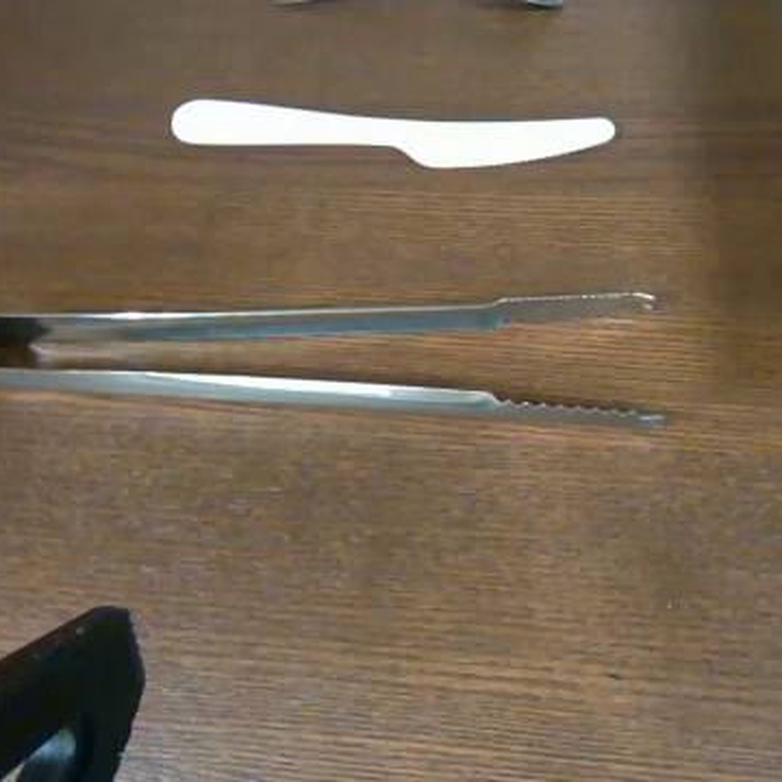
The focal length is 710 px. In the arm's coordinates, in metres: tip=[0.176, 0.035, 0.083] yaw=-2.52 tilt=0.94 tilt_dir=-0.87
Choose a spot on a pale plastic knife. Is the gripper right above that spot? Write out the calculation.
Pale plastic knife: at (222, 122)
Spot straight below the gripper: (510, 696)
Error right in the picture: about -0.115 m
Error up in the picture: about 0.213 m
Picture right, in the arm's axes = (cos(yaw), sin(yaw)) = (cos(-2.52), sin(-2.52)) = (-0.813, -0.582)
Picture up, in the arm's axes = (-sin(yaw), cos(yaw)) = (0.582, -0.813)
Move = error right * picture right + error up * picture up = -0.115 * (-0.813, -0.582) + 0.213 * (0.582, -0.813) = (0.217, -0.106) m
Goal = tip + move = (0.176, 0.035) + (0.217, -0.106) = (0.393, -0.071) m
Distance to move = sqrt(0.217^2 + (-0.106)^2) = 0.242 m
Lined up (within 0.02 m)? 0.242 >= 0.02, so no
